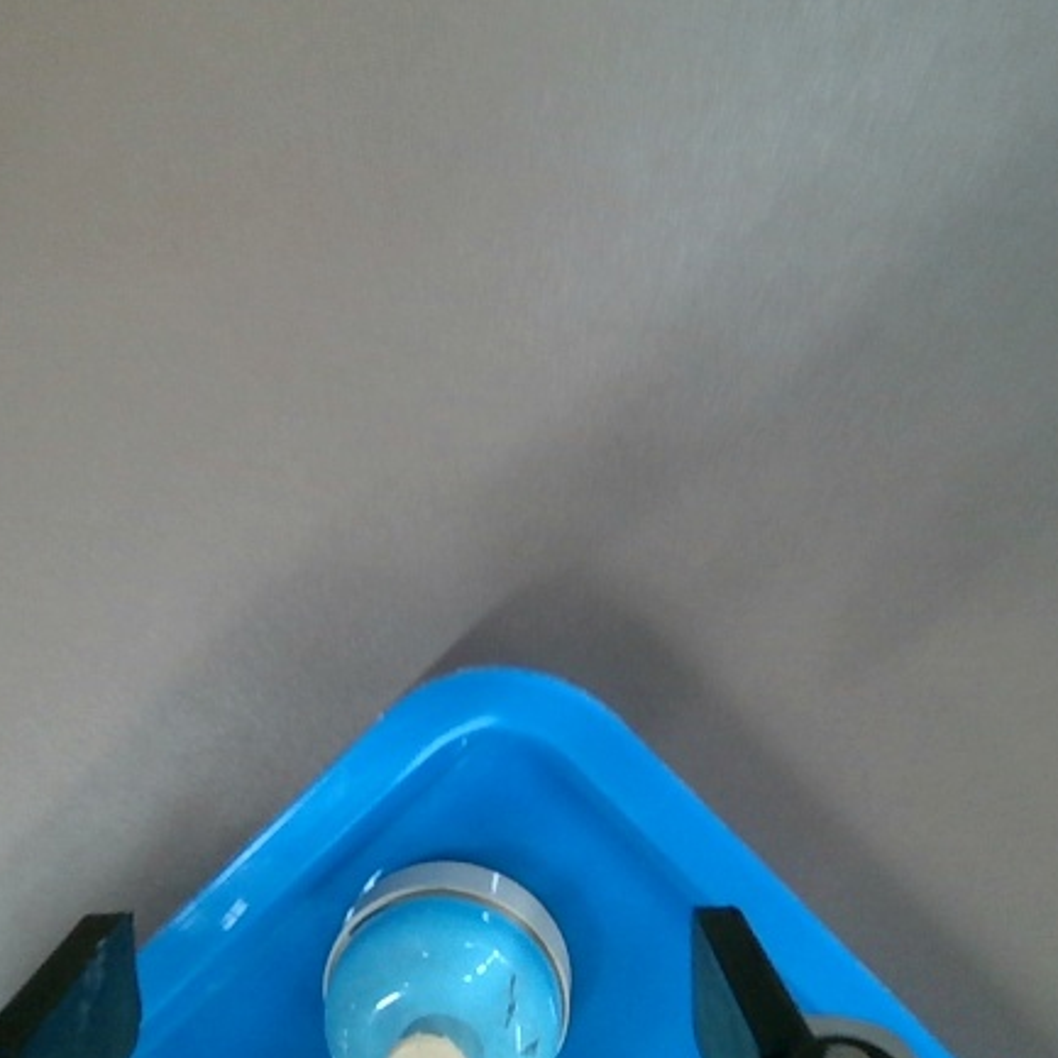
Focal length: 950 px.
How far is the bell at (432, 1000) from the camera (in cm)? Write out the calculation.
Actual size ≈ 6.1 cm
Endpoints: (323, 1000), (570, 1000)
Size in pixels = 570 - 323 = 247 px
Depth = focal length × actual size / size in pixels = 950 × 6.1 / 247 = 23.5 cm
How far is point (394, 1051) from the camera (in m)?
0.21
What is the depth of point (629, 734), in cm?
21.3
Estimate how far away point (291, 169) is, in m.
0.23
